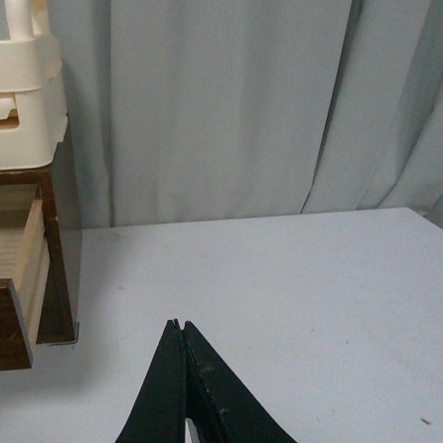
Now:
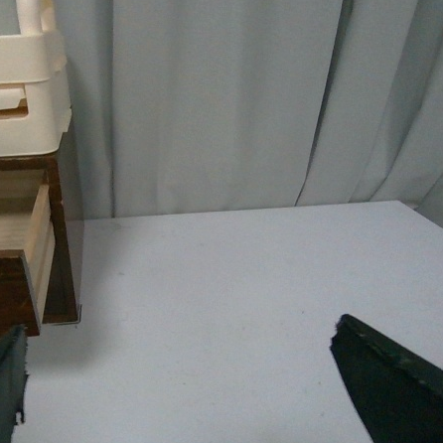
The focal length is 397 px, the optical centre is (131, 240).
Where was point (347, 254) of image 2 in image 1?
[356, 265]
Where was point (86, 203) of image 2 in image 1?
[85, 212]
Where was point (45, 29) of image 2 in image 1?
[37, 33]
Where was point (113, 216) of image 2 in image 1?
[112, 225]
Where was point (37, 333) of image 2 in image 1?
[28, 365]
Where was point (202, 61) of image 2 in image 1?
[204, 64]
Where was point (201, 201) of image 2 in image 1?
[203, 209]
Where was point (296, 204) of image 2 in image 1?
[302, 211]
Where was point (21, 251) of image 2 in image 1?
[9, 280]
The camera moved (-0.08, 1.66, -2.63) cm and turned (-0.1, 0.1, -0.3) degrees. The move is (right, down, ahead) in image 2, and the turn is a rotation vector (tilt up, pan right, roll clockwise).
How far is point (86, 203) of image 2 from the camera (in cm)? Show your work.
Match in image 1: (85, 212)
Lens distortion: small
With the camera's turn undone = (85, 212) rotated by (0.1, -0.1, 0.3) degrees = (84, 211)
Disparity in y = 211 − 203 = 8 px, too small to triangulate
Depth by eye ≈ 70.7 cm
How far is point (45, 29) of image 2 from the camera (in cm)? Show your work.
Match in image 1: (37, 33)
Lens distortion: small
With the camera's turn undone = (37, 33) rotated by (0.1, -0.1, 0.3) degrees = (37, 32)
Disparity in x = 37 − 45 = -8 px, too small to triangulate
Depth by eye ≈ 37.7 cm
